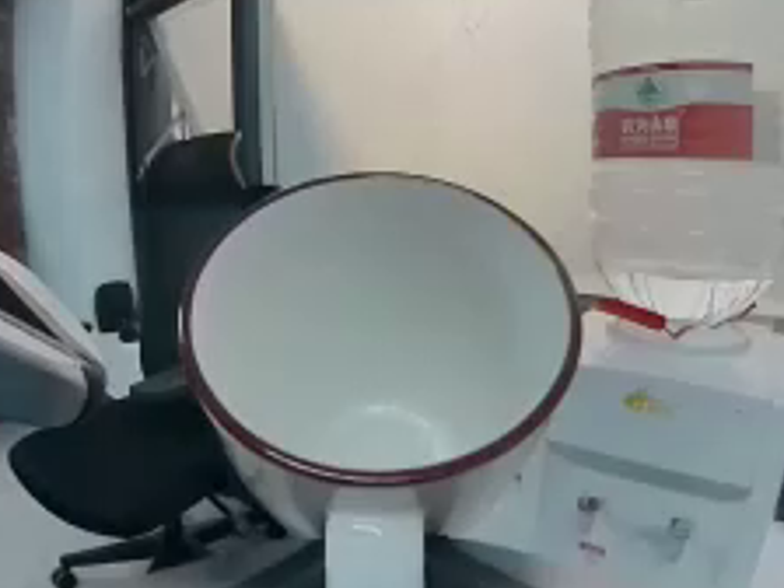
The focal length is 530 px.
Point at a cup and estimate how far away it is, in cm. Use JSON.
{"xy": [376, 334], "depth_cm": 11.9}
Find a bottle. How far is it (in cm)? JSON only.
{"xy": [694, 40], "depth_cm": 47.9}
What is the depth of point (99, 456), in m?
1.041
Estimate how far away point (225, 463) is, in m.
1.076
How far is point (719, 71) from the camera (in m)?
0.468
